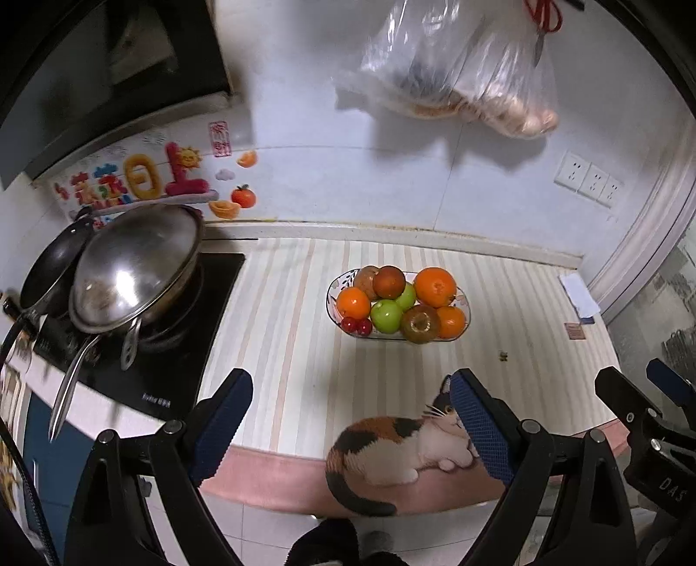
Question: For this image, determine the depth of the surface at column 531, row 382. (Unit: cm) Number only.
Answer: 42.4

Question: For this image, determine the depth of the surface at column 537, row 235. (Unit: cm) Number only.
Answer: 58.4

Question: For this image, determine the depth of the surface at column 509, row 460. (Unit: cm) Number only.
Answer: 6.2

Question: For this image, determine the depth of the surface at column 282, row 229. (Unit: cm) Number only.
Answer: 61.3

Question: For this image, determine the depth of the surface at column 262, row 344. (Unit: cm) Number only.
Answer: 46.0

Question: For this image, determine the depth of the surface at column 168, row 444. (Unit: cm) Number only.
Answer: 6.0

Question: Distance, the surface at column 509, row 460 to the surface at column 531, row 382? (Unit: cm) Number only.
Answer: 49.3

